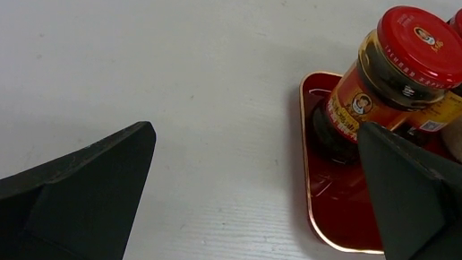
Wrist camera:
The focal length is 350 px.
does the gripper need to shift left to line up with the glossy red tray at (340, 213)
A. No
B. Yes
A
If the hand keeps moving straight where it points, how far until the fingertips are level with the glossy red tray?
2 centimeters
